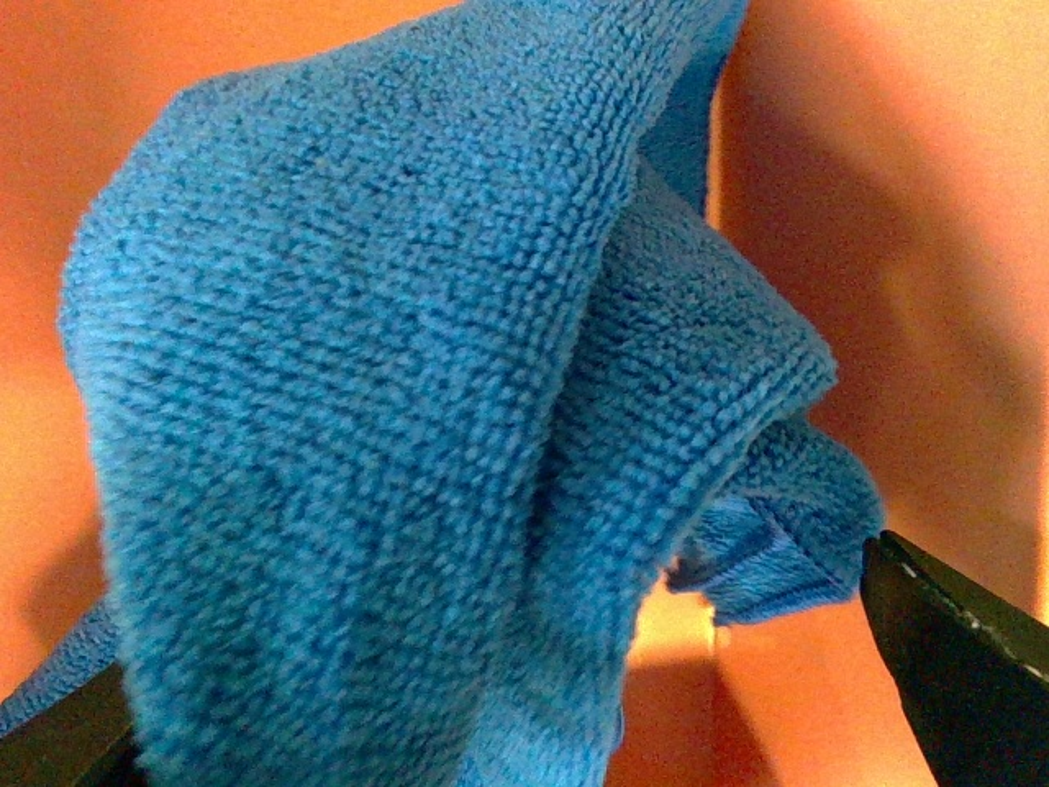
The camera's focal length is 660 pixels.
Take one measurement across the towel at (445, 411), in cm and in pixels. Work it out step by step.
Actual size ≈ 7.8 cm
Endpoints: (98, 486), (815, 332)
Apparent size = √((815 - 98)² + (486 - 332)²) = 733 px
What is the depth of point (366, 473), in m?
0.058
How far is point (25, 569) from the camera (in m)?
0.172
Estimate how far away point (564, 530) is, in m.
0.064
